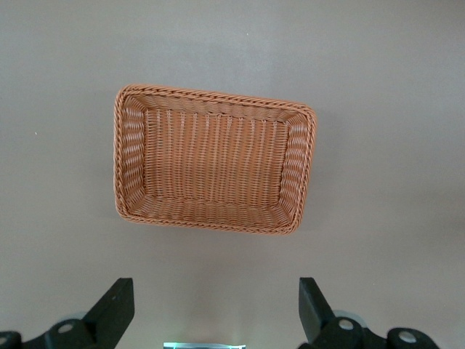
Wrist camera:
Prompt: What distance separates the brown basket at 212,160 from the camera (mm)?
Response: 548 millimeters

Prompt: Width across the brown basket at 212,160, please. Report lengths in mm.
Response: 241 millimeters

